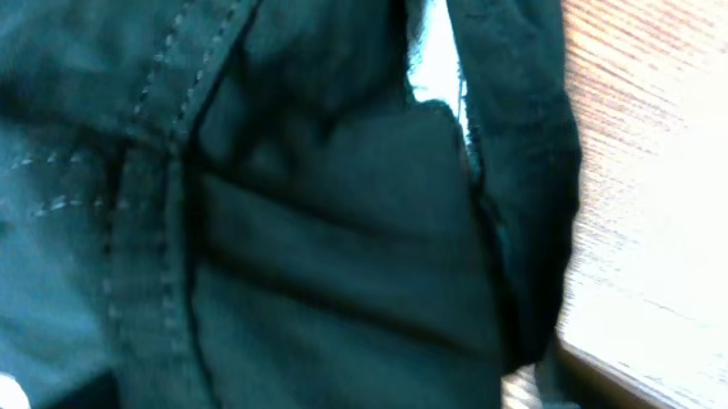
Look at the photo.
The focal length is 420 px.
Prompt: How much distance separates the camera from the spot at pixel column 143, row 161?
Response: 0.170 m

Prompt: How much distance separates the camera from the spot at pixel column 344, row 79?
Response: 0.173 m

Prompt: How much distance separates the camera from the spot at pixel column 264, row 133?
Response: 0.175 m

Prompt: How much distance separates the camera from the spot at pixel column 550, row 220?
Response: 0.192 m

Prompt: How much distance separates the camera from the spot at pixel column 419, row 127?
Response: 0.178 m

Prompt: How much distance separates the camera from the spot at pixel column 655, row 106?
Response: 0.173 m

